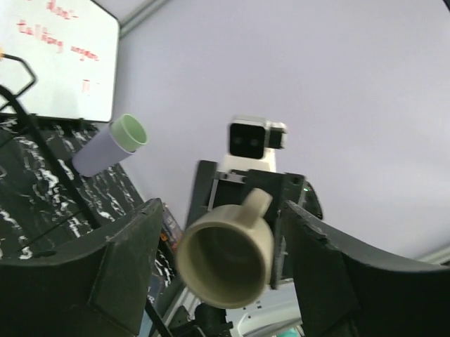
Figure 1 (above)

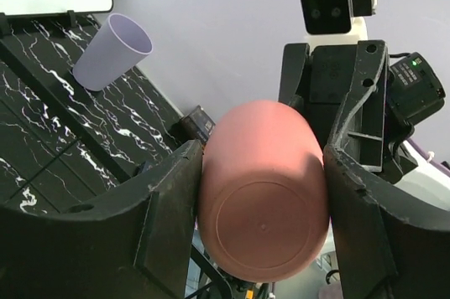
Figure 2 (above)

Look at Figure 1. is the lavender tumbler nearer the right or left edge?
Left.
